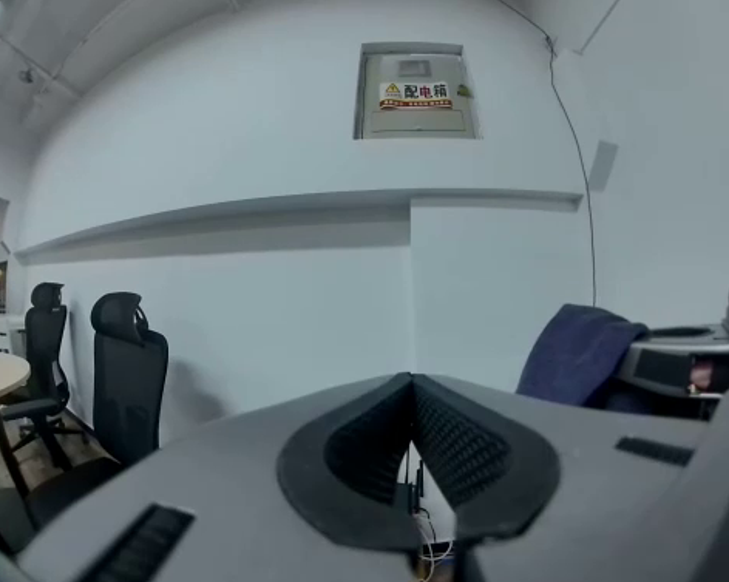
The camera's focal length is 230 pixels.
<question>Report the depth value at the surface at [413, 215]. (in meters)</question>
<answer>Approximately 0.722 m.</answer>
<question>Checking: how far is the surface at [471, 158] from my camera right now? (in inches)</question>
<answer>Approximately 25.0 in.</answer>
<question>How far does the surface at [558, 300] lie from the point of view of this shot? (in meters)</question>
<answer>Approximately 0.653 m.</answer>
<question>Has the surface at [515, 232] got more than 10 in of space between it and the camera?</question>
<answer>Yes.</answer>
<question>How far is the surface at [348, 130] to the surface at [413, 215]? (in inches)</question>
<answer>Approximately 14.9 in.</answer>
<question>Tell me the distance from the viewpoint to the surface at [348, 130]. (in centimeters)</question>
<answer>Approximately 69.9 cm.</answer>
